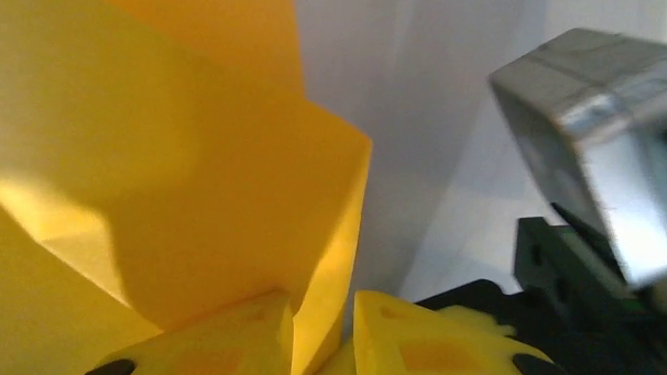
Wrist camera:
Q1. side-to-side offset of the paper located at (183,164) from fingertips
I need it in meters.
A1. 0.027 to the left

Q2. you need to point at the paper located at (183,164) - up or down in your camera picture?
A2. up

